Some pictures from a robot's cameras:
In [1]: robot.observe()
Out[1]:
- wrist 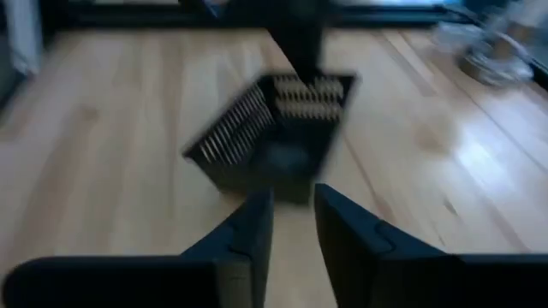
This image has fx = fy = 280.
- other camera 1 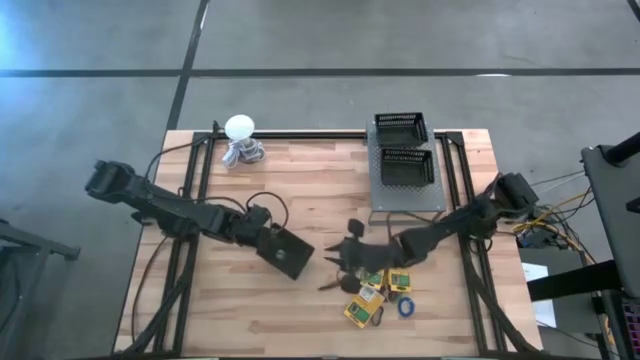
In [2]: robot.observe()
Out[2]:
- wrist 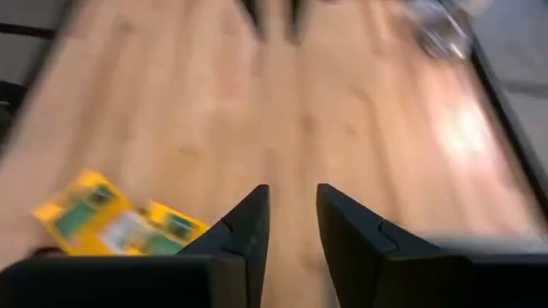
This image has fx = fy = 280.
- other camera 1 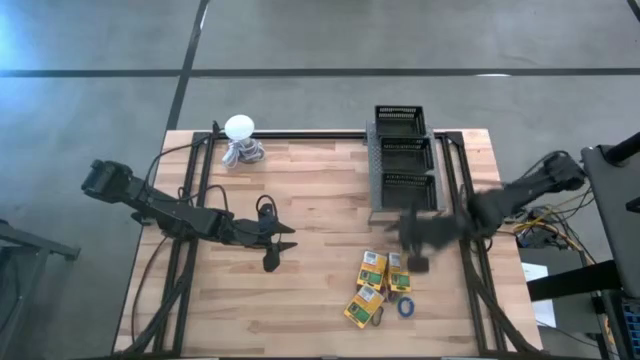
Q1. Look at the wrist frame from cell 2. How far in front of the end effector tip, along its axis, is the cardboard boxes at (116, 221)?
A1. about 17 centimetres

